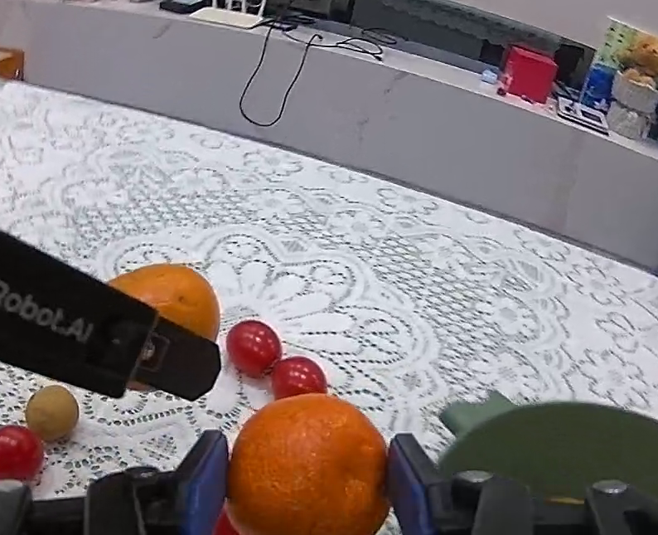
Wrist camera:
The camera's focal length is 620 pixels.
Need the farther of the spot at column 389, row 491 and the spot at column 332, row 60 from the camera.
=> the spot at column 332, row 60
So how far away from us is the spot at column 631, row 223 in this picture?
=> 1.55 m
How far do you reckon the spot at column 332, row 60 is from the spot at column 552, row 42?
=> 0.67 m
